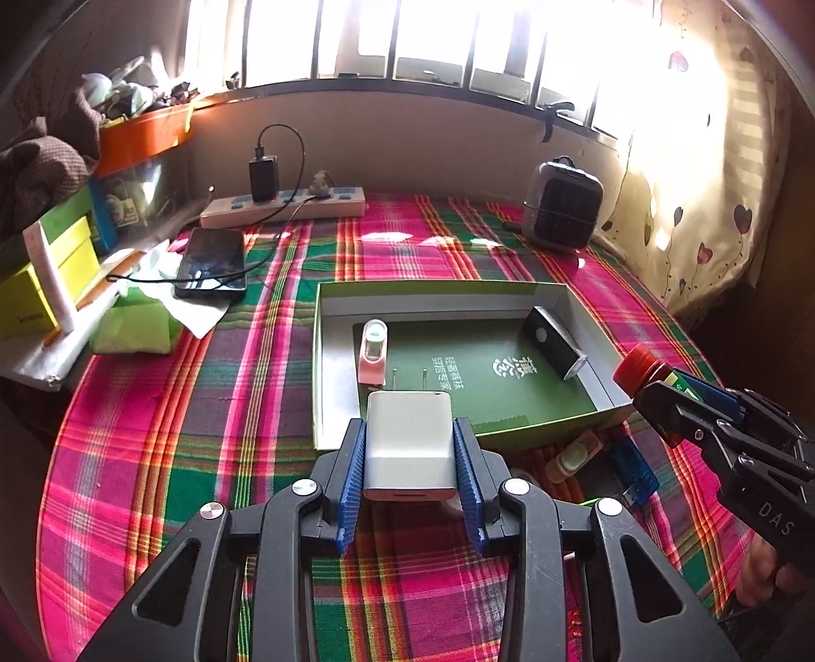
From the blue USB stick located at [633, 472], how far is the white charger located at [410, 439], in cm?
It comes to 19.0 centimetres.
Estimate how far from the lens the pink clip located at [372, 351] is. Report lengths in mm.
216 millimetres from the camera.
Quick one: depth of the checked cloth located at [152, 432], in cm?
Maybe 16.4 centimetres.
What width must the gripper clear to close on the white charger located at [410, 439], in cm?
Looks like 3.1 centimetres.
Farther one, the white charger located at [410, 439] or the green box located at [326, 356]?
The green box, by depth.
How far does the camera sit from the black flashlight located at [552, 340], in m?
Estimated at 0.245 metres.
